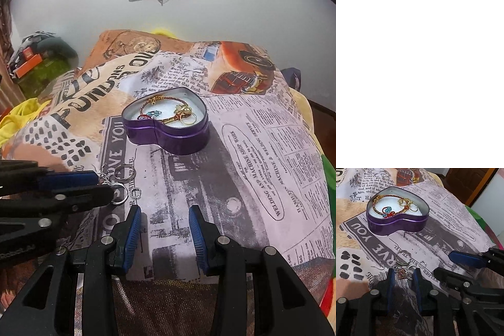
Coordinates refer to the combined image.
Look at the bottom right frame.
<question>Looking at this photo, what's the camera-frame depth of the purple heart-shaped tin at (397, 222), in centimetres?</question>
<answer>15.3</answer>
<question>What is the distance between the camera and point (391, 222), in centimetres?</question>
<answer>14.5</answer>
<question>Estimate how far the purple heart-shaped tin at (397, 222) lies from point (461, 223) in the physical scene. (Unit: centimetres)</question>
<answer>15.5</answer>
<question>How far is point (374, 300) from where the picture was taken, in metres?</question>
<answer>0.070</answer>
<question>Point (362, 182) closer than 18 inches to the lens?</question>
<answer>yes</answer>
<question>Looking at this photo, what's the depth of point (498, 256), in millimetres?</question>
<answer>134</answer>
